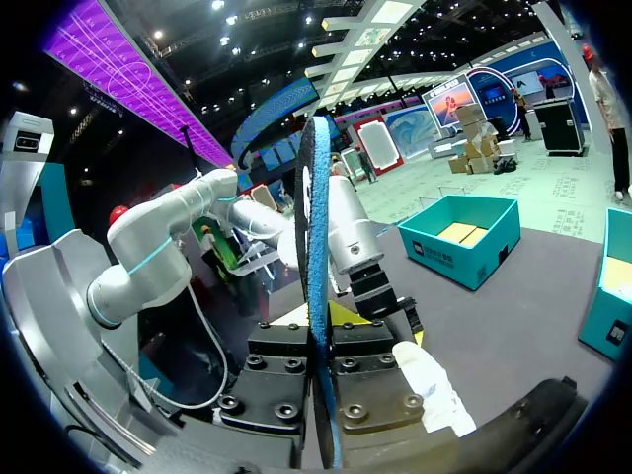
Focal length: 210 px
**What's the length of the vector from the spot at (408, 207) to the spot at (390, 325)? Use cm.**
347.0

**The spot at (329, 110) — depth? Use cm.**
784.1

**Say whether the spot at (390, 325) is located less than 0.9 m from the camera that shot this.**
yep

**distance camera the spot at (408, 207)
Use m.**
3.613

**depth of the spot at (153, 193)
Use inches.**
192.2

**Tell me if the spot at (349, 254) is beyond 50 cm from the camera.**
nope

